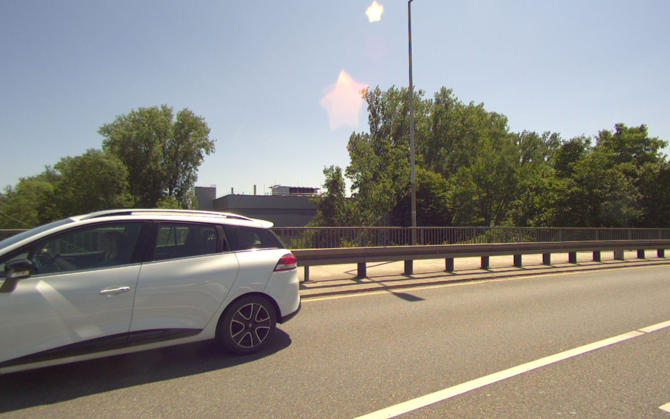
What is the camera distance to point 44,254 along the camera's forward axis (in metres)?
3.22

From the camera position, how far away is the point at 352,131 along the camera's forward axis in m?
75.1

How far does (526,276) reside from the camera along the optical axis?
364 inches

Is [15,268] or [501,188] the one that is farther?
[501,188]

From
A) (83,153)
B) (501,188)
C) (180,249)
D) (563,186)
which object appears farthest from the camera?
(83,153)

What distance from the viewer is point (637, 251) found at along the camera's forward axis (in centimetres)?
1524

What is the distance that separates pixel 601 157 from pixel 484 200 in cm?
1626

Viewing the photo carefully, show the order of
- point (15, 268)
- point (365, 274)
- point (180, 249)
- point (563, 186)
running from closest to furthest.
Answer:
point (15, 268)
point (180, 249)
point (365, 274)
point (563, 186)

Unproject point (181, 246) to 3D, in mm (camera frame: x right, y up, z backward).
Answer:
(-1510, -351, -3848)

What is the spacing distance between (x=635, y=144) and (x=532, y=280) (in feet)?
92.4

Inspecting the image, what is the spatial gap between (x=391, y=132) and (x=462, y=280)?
61303 mm

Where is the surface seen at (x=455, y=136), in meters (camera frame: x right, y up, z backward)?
(21.53, 12.56, -70.54)

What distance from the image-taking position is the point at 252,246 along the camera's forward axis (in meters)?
4.23

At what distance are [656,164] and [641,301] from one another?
2497cm

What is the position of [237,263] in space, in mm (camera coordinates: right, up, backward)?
(-1005, -534, -4053)

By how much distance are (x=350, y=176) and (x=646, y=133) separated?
26039 mm

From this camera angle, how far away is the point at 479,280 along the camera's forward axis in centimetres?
864

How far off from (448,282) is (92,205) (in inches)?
3089

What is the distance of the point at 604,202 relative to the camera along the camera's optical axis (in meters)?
27.4

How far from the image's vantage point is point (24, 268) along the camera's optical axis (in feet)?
10.3

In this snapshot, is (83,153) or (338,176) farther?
(83,153)

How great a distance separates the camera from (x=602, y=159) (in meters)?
27.5

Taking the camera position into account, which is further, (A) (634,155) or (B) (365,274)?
(A) (634,155)
